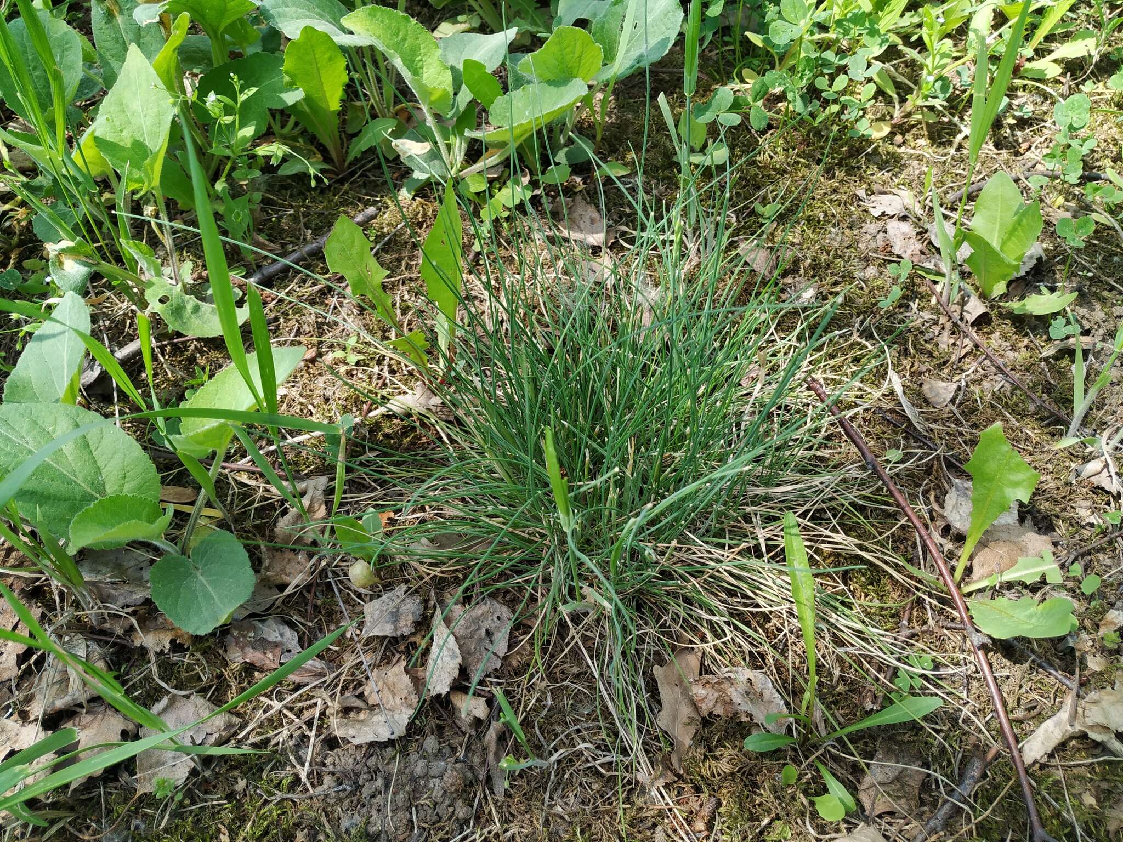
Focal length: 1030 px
> At what distance from the camera does the broad round leaf at pixel (203, 582) appear?
As far as I can tell, the broad round leaf at pixel (203, 582) is 16.8 inches from the camera.
> What depth would a depth sensor at the camera report for the dried plant debris at pixel (679, 700)?
The depth at the dried plant debris at pixel (679, 700) is 16.8 inches.
> I want to know how far the fine grass blade at pixel (802, 599) is from the dried plant debris at pixel (679, 700).
In the real scene, the fine grass blade at pixel (802, 599) and the dried plant debris at pixel (679, 700) are separated by 2.9 inches, point to point.
> Which of the leaf with hole at pixel (228, 400) or the thin twig at pixel (994, 358) is the shorter distance from the camera?
Of the leaf with hole at pixel (228, 400) and the thin twig at pixel (994, 358), the lower depth value goes to the leaf with hole.
> Need the farther of the fuzzy oval leaf at pixel (135, 123) and the fine grass blade at pixel (802, 599) from the camera.
For the fuzzy oval leaf at pixel (135, 123) versus the fine grass blade at pixel (802, 599), the deeper object is the fuzzy oval leaf.
